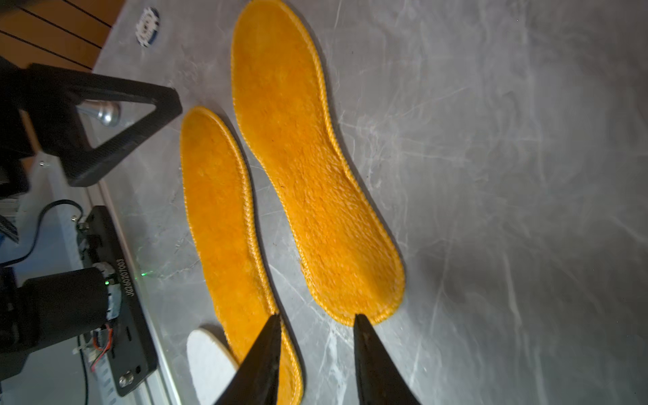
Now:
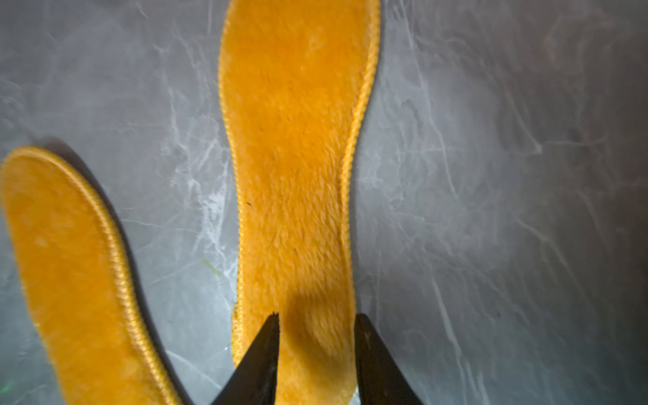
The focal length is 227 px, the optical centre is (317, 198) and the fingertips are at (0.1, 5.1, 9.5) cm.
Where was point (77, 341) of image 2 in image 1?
[215, 242]
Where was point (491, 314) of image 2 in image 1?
[560, 298]
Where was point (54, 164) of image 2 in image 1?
[214, 120]
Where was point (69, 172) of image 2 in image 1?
[222, 127]
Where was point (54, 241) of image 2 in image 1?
[208, 173]
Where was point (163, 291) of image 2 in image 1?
[272, 222]
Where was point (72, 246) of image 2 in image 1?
[218, 178]
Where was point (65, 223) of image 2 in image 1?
[216, 162]
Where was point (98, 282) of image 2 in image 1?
[233, 206]
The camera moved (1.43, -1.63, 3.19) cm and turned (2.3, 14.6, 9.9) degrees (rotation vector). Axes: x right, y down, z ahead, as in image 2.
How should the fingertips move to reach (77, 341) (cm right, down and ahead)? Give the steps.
Same point in image 1: (215, 242)
Lens distortion: small
Without the rotation = (215, 242) rotated by (-2.3, -14.6, -9.9) degrees = (146, 285)
Shift in x = 146 - 77 = 69 px
Pixels from centre = 146 - 317 = -171 px
Depth = (focal length * move right - pixels from centre * move ahead) / shift = (227 * 1.43 - (-171) * 3.19) / 69 = (324.61 - (-545.49)) / 69 = 870.1 / 69 = 12.6 cm
Right of the camera ~ -13.3 cm
Down from the camera ~ 7.4 cm
From the fingertips = (right, down, depth) - fingertips = (-13.3, 7.4, 12.6) - (0.1, 5.1, 9.5) = (-13.4, 2.3, 3.1) cm
Between the fingers? no
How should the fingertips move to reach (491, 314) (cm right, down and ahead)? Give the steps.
Same point in image 1: (560, 298)
Lens distortion: small
Without the rotation = (560, 298) rotated by (-2.3, -14.6, -9.9) degrees = (474, 257)
Shift in y = 257 - 314 = -57 px
Pixels from centre = 257 - 198 = 59 px
Depth = (focal length * move down - pixels from centre * move ahead) / shift = (227 * (-1.63) - 59 * 3.19) / (-57) = (-370.01 - 188.21) / (-57) = -558.22 / (-57) = 9.8 cm
Right of the camera ~ 7.5 cm
Down from the camera ~ 4.7 cm
From the fingertips = (right, down, depth) - fingertips = (7.5, 4.7, 9.8) - (0.1, 5.1, 9.5) = (7.4, -0.4, 0.3) cm
Between the fingers? no
